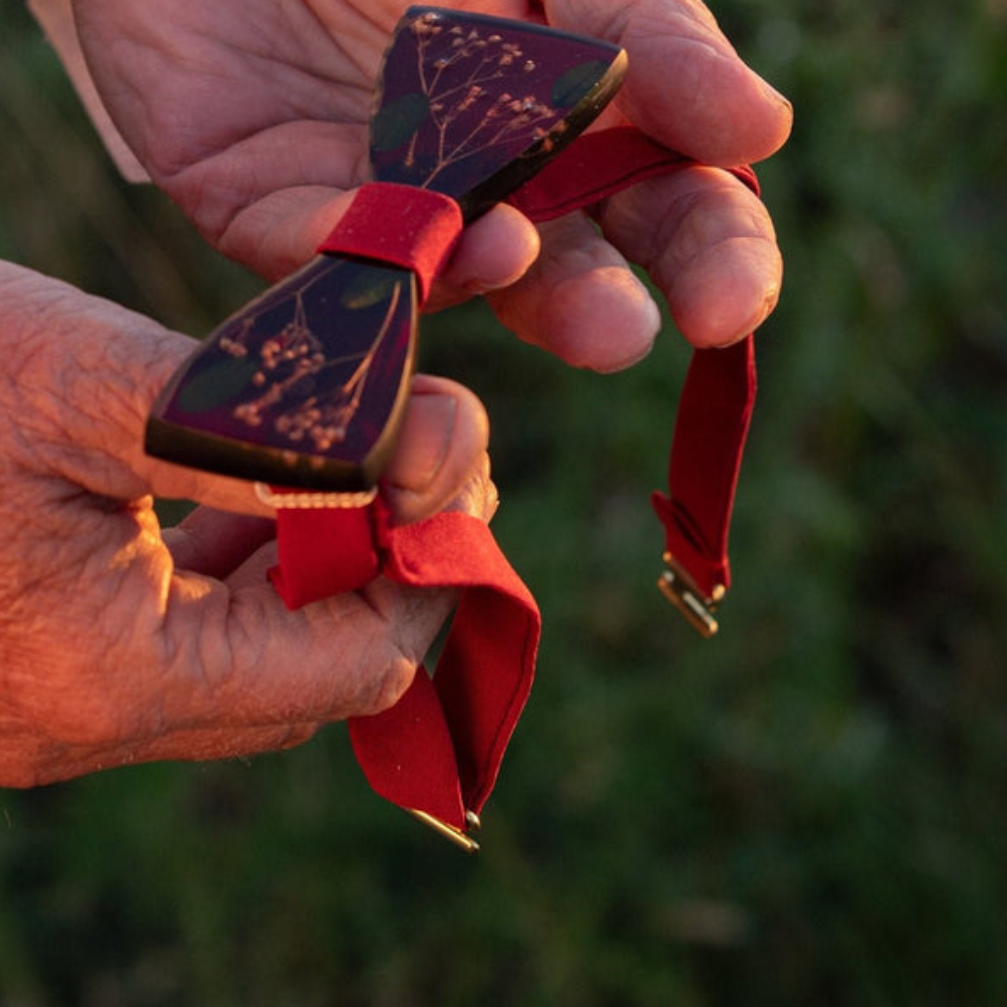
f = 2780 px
**Okay, and how long is the gold slider hardware @ (312, 497)? [centimetres]**
2.2 centimetres

